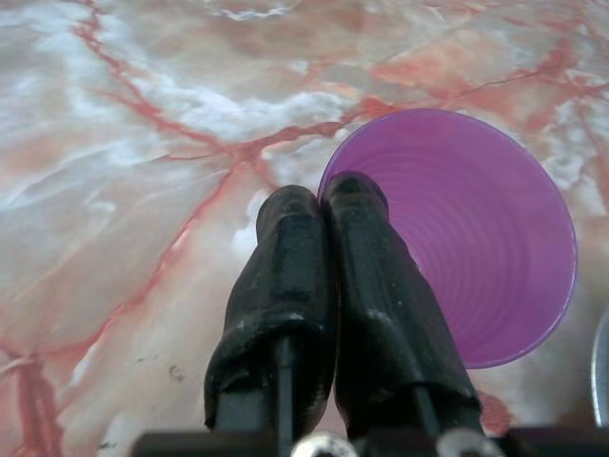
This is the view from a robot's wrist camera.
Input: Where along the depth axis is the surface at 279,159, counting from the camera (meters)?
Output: approx. 0.24 meters
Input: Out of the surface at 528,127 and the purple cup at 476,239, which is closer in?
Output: the purple cup at 476,239
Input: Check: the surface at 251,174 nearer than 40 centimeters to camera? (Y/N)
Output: Y
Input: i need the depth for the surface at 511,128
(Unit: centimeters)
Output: approx. 29 centimeters
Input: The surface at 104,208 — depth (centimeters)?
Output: approx. 20 centimeters
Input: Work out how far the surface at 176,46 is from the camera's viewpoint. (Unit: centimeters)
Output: approx. 31 centimeters
